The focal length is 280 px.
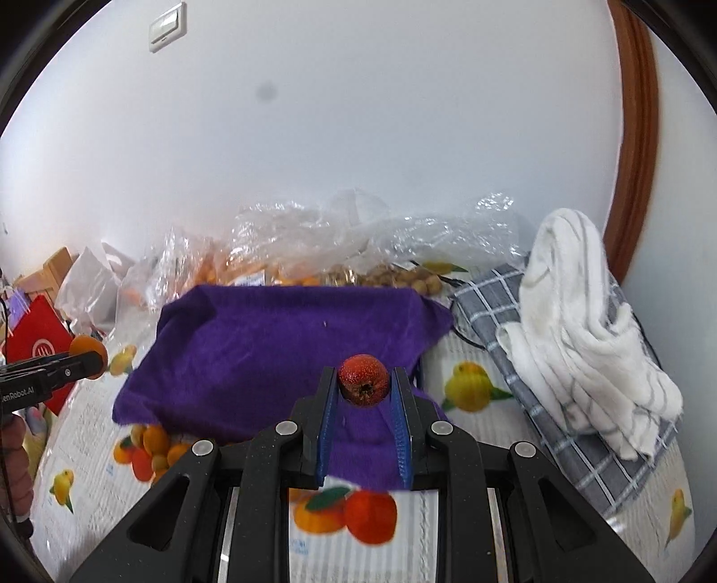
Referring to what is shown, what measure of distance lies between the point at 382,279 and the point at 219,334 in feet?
0.77

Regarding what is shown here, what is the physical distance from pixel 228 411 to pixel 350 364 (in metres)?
0.21

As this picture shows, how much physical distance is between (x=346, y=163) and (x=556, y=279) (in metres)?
0.32

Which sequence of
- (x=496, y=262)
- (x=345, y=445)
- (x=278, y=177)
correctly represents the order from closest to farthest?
(x=345, y=445) < (x=496, y=262) < (x=278, y=177)

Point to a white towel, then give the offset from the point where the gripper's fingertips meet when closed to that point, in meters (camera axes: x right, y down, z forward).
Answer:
[578,332], offset (0.190, -0.012, 0.061)

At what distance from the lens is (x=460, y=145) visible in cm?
33.3

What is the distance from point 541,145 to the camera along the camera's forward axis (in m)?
0.30

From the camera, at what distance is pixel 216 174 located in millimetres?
386

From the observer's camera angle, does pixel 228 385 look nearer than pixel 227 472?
No

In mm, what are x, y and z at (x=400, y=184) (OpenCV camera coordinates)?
(55, -179, 381)

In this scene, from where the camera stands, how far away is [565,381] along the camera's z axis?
19.2cm

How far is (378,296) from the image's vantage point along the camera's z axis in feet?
1.11

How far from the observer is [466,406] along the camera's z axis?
0.24 meters

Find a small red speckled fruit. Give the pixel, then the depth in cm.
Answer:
(363, 380), 10.9 cm

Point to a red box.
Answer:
(41, 345)

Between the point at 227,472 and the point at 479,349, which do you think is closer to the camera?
the point at 227,472

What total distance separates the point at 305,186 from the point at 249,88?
0.19 m

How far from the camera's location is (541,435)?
0.633 feet

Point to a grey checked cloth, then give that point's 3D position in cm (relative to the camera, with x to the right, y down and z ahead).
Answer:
[498, 305], at (15.7, 0.1, 29.7)

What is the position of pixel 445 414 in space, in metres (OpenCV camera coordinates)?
(0.079, 0.104, 0.242)

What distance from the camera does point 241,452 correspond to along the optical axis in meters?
0.07
